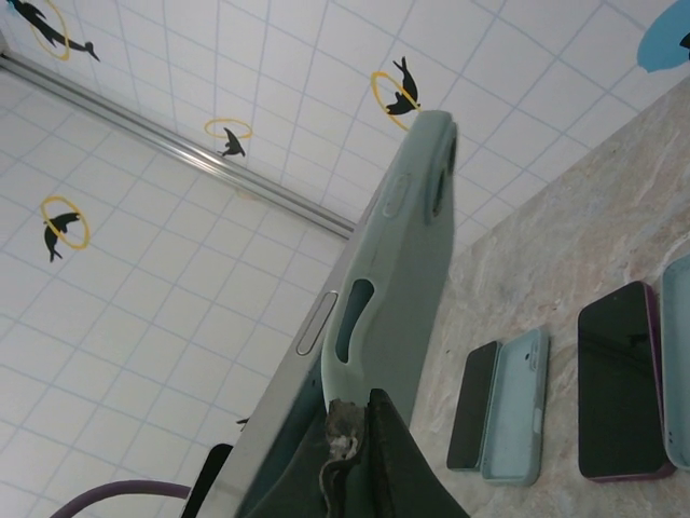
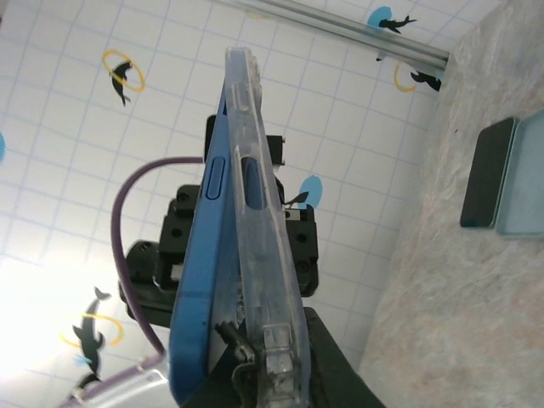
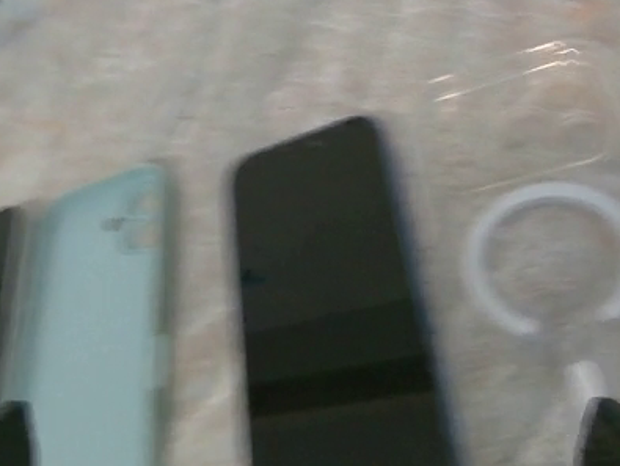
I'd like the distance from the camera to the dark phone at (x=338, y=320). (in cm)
21.4cm
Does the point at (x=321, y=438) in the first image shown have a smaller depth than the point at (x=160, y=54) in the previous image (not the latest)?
Yes
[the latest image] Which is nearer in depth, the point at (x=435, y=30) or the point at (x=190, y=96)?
The point at (x=435, y=30)
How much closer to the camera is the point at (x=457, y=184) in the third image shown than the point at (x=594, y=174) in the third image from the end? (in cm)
25.3cm
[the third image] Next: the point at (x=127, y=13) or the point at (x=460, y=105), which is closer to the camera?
The point at (x=460, y=105)
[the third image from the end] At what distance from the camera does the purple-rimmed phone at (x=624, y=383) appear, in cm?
30.1cm
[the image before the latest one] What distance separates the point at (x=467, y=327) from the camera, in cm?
39.8cm
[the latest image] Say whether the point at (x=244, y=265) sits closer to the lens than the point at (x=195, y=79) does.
Yes
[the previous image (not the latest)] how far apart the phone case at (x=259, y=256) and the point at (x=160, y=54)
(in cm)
77.1cm
